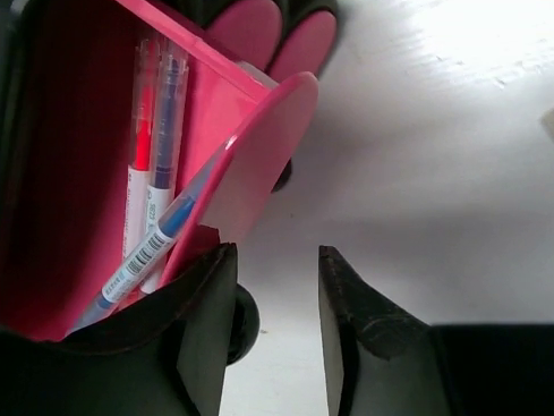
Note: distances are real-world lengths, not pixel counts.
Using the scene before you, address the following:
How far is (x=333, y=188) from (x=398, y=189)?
0.041 metres

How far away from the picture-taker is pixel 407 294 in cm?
27.4

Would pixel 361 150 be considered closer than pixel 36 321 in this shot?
No

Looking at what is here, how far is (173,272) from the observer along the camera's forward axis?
0.132 m

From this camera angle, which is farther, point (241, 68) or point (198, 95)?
point (198, 95)

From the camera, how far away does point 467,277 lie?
25.2 cm

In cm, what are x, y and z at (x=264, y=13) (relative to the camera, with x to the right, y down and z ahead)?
(-0.5, -8.0, 18.1)

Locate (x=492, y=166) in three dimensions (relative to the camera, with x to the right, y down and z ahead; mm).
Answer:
(113, -22, 229)

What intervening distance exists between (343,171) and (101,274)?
0.492 ft

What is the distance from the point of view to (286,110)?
130mm

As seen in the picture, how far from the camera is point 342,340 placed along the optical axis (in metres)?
0.088

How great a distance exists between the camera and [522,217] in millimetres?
228

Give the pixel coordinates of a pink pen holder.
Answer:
(62,155)

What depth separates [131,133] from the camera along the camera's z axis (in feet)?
0.531

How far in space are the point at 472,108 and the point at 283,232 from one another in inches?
5.70

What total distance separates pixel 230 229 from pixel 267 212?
0.517 feet

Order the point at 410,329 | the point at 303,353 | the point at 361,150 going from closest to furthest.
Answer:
1. the point at 410,329
2. the point at 361,150
3. the point at 303,353

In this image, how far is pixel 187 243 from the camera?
12.9cm
